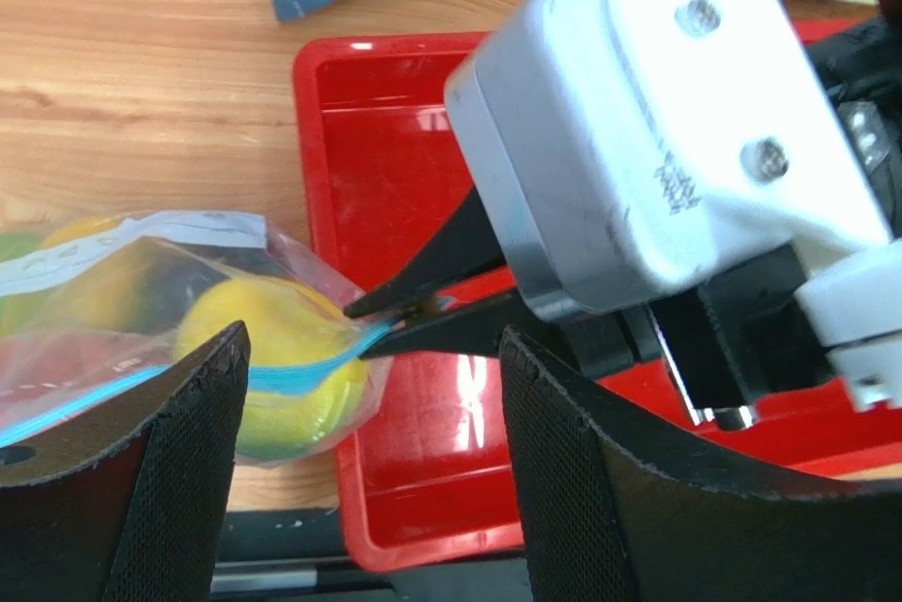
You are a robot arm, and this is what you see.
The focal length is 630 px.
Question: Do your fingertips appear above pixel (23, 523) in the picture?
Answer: yes

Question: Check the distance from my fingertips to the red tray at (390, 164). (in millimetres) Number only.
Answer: 295

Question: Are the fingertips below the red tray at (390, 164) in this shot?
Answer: yes

